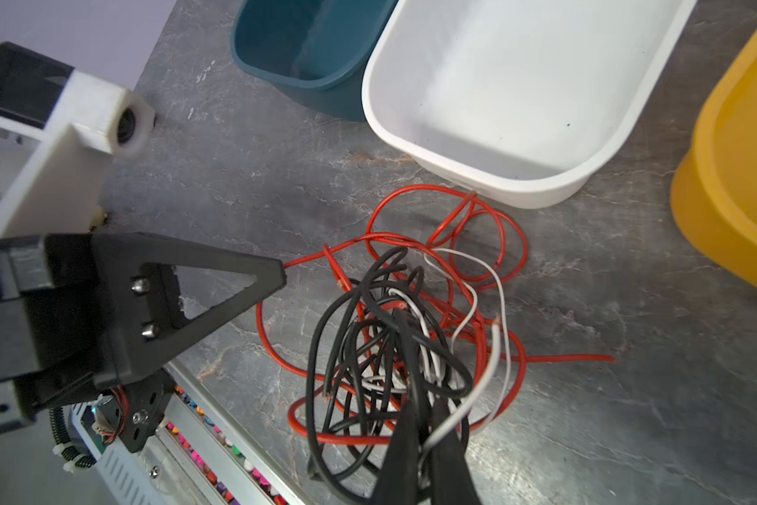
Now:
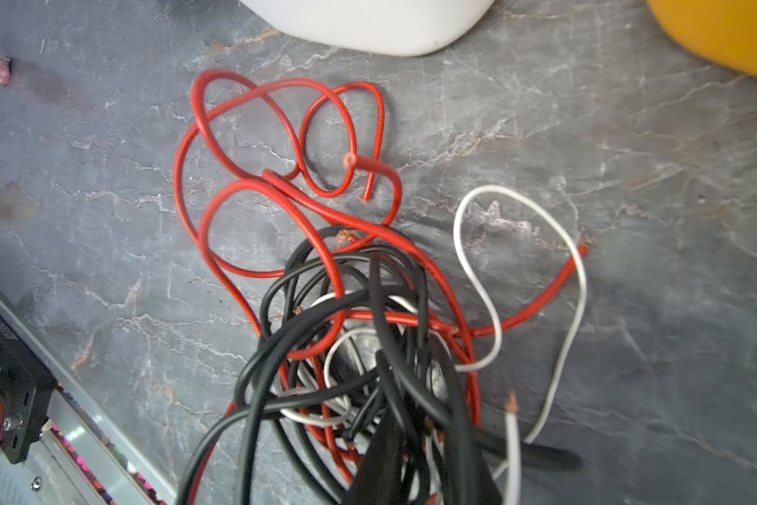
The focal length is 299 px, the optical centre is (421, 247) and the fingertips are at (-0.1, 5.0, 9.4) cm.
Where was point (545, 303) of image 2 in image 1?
[603, 382]
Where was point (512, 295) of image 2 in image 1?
[580, 373]
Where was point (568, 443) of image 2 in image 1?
[614, 474]
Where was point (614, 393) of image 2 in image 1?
[645, 445]
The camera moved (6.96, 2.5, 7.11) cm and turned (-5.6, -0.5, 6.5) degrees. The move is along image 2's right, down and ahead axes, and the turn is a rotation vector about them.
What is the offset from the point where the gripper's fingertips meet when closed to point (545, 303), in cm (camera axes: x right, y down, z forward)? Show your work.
In image 1: (603, 382)
Lens distortion: small
Corrected for the turn = (603, 382) rotated by (5.6, 0.5, -6.5) degrees = (612, 328)
Shift in x = 612 − 545 = 67 px
Pixels from centre = 612 − 421 = 191 px
Depth = (focal length × move right − pixels from centre × move ahead) ÷ shift = (299 × 6.96 − 191 × 7.11) ÷ 67 = (2081.04 − 1358.01) ÷ 67 = 723.03 ÷ 67 = 10.8 cm
Right of the camera = (x − centre x) × depth ÷ focal length = (545 − 421) × 10.8 ÷ 299 = 4.5 cm
Down from the camera = (y − centre y) × depth ÷ focal length = (303 − 247) × 10.8 ÷ 299 = 2.0 cm
From the fingertips = (right, down, depth) − fingertips = (4.5, 2.0, 10.8) − (-0.1, 5.0, 9.4) = (4.6, -3.0, 1.4) cm
Between the fingers? no
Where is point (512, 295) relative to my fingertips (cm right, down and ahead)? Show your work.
In image 1: (580, 373)
Lens distortion: small
Corrected for the turn = (580, 373) rotated by (5.6, 0.5, -6.5) degrees = (589, 322)
Shift in x = 589 − 512 = 77 px
Pixels from centre = 589 − 421 = 168 px
Depth = (focal length × move right − pixels from centre × move ahead) ÷ shift = (299 × 6.96 − 168 × 7.11) ÷ 77 = (2081.04 − 1194.48) ÷ 77 = 886.56 ÷ 77 = 11.5 cm
Right of the camera ≈ 3.5 cm
Down from the camera ≈ 1.7 cm
From the fingertips = (right, down, depth) − fingertips = (3.5, 1.7, 11.5) − (-0.1, 5.0, 9.4) = (3.6, -3.3, 2.1) cm
Between the fingers? no
